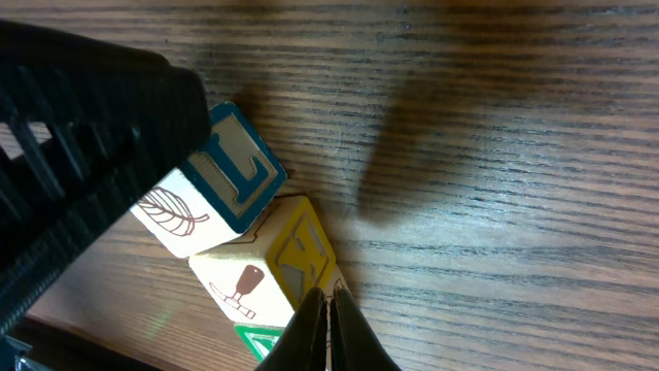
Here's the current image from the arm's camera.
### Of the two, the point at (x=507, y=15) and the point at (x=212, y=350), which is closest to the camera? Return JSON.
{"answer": "point at (x=507, y=15)"}

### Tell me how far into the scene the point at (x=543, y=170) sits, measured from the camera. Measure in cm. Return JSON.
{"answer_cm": 7.9}

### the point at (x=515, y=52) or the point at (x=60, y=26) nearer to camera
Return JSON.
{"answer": "point at (x=515, y=52)"}

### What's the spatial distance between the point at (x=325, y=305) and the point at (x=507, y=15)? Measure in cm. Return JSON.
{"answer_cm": 7.8}

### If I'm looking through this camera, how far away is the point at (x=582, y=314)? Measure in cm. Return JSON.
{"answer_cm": 9.8}

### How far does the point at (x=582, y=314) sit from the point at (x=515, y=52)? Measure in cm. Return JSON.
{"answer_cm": 8.2}

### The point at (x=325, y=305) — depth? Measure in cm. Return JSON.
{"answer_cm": 8.8}

